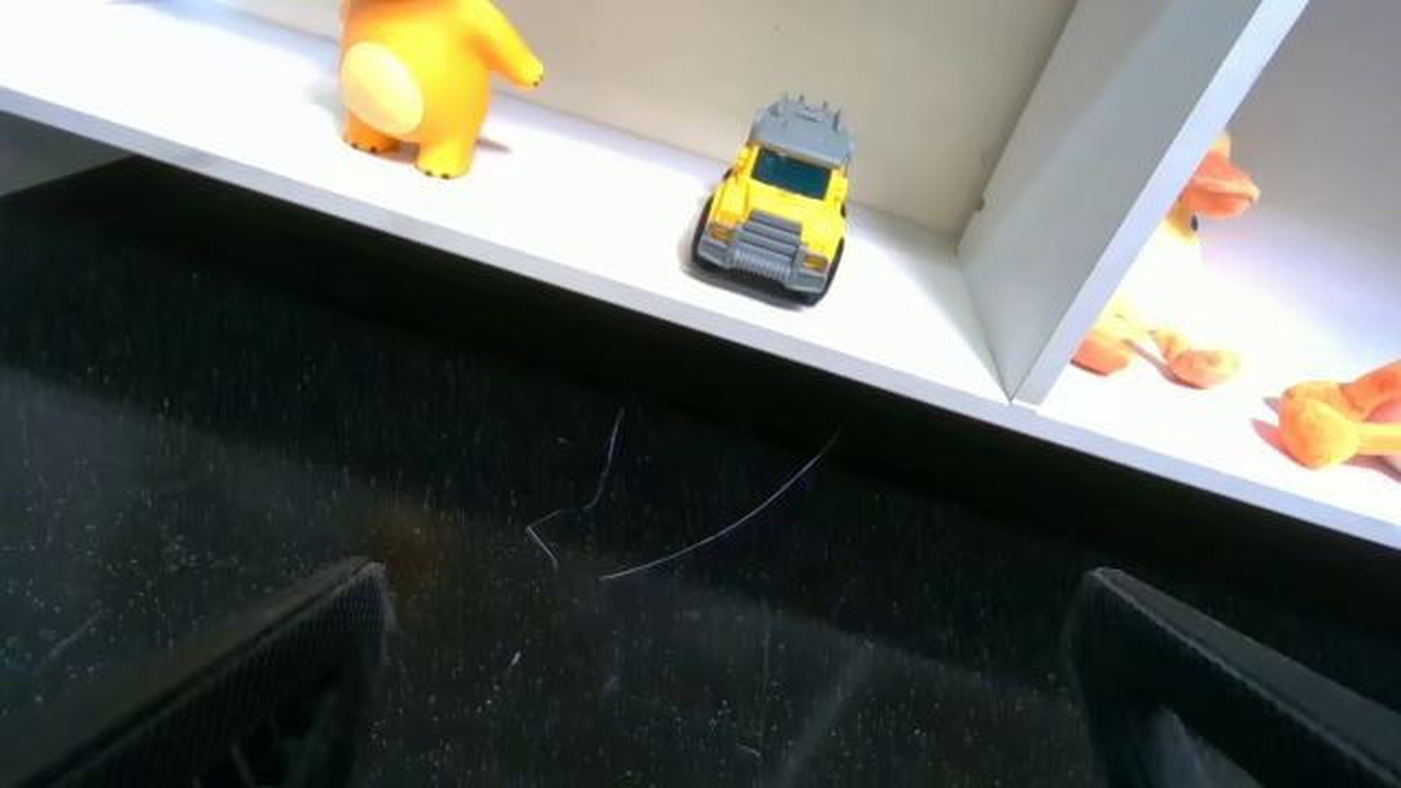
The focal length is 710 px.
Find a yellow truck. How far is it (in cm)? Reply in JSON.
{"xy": [782, 200], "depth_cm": 29.3}
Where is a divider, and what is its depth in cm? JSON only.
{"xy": [1117, 184], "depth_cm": 26.4}
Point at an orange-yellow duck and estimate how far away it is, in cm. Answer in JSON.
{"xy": [419, 77], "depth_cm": 30.5}
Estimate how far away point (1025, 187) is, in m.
0.35
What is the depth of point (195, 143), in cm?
30.8
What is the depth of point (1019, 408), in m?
0.29
